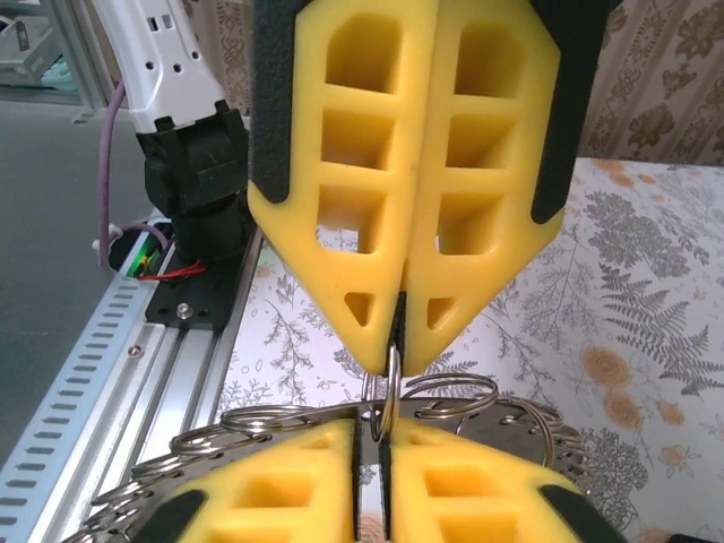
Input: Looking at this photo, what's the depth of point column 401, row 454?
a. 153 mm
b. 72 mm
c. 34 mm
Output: b
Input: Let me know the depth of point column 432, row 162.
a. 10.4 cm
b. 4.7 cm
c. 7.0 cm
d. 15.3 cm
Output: c
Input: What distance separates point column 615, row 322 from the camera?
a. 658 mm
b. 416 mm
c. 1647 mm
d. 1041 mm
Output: b
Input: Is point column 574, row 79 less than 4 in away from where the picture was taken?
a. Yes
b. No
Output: a
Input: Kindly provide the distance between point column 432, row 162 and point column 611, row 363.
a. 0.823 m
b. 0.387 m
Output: b
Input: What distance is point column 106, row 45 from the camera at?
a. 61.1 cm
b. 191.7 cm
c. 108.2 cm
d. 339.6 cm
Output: a
